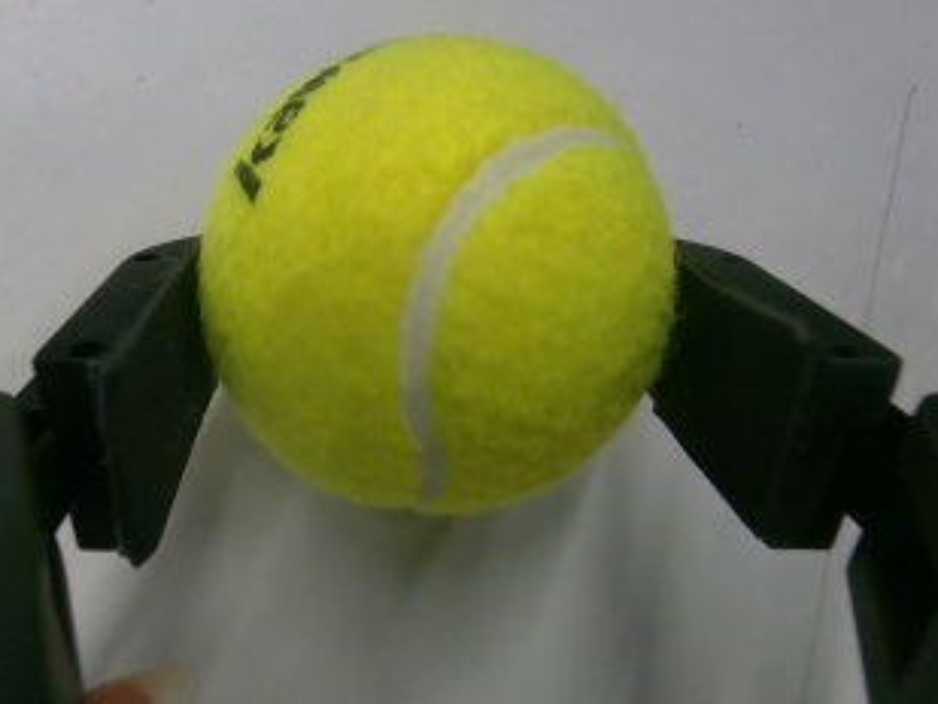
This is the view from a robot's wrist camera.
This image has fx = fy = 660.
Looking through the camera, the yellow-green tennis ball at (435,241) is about 0.069 m away.
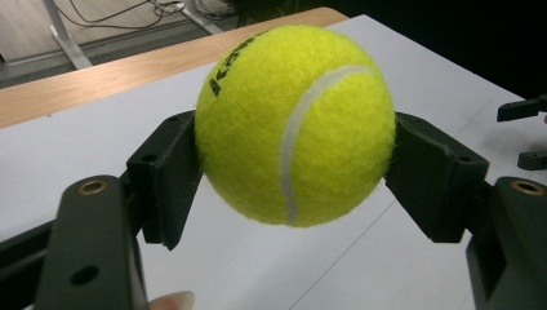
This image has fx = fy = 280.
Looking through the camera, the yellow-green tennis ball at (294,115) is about 0.077 m away.
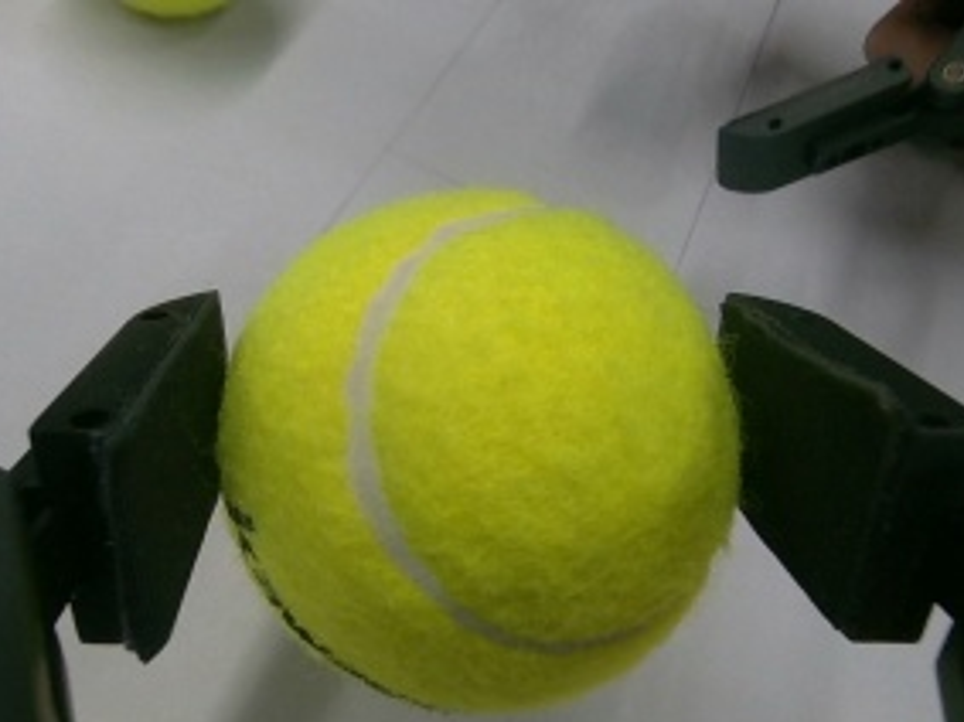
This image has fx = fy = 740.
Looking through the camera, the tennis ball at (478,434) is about 0.078 m away.
